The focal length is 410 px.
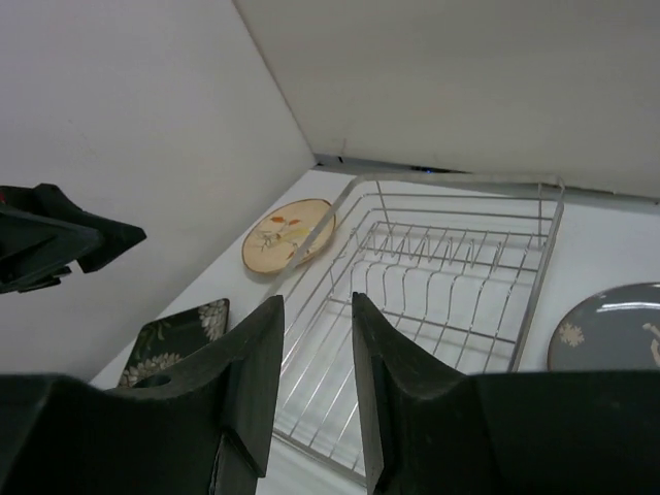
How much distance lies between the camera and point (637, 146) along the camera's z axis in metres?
0.525

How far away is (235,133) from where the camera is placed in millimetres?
863

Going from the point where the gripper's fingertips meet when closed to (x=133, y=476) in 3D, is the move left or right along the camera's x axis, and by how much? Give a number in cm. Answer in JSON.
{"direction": "left", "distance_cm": 1.7}

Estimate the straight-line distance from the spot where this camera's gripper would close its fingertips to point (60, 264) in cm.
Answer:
28.8

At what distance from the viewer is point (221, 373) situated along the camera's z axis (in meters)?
0.077

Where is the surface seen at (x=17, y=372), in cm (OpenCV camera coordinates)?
(-54.0, 21.0, 69.0)

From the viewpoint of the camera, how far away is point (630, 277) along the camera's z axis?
0.472 m

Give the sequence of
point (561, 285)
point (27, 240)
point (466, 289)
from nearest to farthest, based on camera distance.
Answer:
point (27, 240) → point (561, 285) → point (466, 289)

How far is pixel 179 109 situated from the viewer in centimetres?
77.4

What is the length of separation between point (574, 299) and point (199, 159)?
2.288 ft

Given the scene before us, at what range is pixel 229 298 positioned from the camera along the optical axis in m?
0.738

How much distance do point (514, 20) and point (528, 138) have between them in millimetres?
173

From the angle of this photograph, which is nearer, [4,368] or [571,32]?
[571,32]

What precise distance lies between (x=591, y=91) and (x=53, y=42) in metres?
0.780

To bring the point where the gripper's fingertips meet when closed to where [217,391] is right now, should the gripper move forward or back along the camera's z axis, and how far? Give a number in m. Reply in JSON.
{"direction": "back", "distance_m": 0.080}

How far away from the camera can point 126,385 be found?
0.650m

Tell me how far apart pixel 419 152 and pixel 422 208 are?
0.136m

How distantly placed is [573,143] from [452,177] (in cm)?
20.4

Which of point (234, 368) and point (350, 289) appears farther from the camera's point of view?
point (350, 289)

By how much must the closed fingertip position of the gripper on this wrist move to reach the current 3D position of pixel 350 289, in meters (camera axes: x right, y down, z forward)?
(0.033, 0.041, 0.483)

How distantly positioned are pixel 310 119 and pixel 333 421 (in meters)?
0.663

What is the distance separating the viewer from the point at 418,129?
0.742 metres

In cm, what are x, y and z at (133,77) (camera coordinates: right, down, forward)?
(-34.8, -30.3, 70.8)

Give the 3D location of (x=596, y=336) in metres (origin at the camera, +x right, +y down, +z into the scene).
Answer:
(0.279, 0.091, 0.425)

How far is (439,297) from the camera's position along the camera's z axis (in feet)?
1.835

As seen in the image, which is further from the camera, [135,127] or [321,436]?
[135,127]

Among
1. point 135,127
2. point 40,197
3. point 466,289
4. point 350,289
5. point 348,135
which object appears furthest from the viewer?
point 348,135
